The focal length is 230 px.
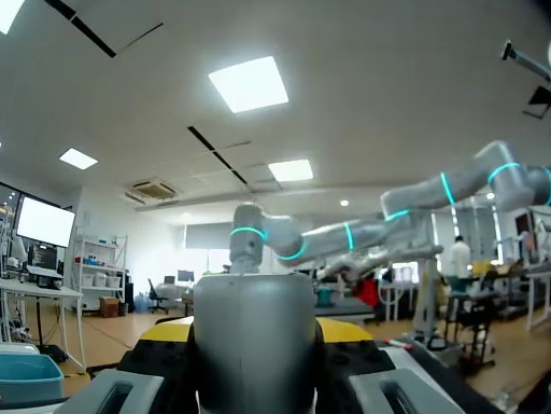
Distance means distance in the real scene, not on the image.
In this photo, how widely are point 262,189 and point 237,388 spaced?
425.8cm

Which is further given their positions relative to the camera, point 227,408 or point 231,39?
point 231,39

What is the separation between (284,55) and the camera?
1.596 metres

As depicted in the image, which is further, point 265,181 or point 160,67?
point 265,181

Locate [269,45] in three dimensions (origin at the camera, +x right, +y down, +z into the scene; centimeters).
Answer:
(-2.4, -129.3, 149.4)

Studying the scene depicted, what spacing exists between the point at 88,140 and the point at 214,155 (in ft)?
6.237

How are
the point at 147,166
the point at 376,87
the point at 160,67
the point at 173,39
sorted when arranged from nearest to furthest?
the point at 173,39 → the point at 160,67 → the point at 376,87 → the point at 147,166

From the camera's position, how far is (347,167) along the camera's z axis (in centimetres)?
346.7

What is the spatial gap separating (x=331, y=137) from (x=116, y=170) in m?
3.438

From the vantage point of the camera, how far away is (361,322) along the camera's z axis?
53.40 inches

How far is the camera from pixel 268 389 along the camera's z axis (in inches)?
2.45

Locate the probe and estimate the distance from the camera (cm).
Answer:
(256, 367), 6.5 cm

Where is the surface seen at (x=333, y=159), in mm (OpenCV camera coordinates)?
(848, -708, 3235)

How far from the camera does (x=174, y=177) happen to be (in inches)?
143.64

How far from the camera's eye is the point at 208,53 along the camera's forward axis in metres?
1.511

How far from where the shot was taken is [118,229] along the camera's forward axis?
4256 millimetres

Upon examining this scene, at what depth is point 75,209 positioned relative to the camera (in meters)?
3.377

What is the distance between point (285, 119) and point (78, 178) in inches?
158.81
